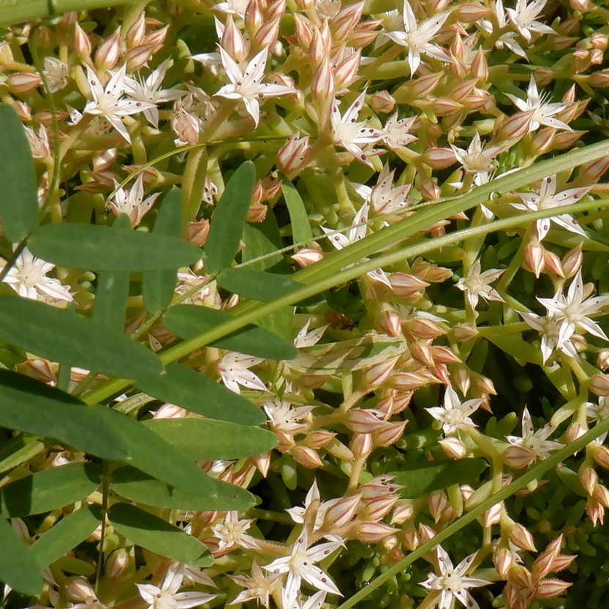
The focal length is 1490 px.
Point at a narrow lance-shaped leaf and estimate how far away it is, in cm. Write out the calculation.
Position in the image: (110, 248)
Endpoints: (28, 240), (199, 255)
Size in pixels = √((199 - 28)² + (255 - 240)²) = 172 px
True size ≈ 2.0 cm
Depth = focal length · true size / size in pixels = 1490 · 2.0 / 172 = 17.3 cm
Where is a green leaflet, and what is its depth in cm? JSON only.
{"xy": [68, 337], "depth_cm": 17.5}
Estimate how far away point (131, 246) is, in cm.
17.3
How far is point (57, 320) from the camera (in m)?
0.176
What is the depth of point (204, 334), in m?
0.192
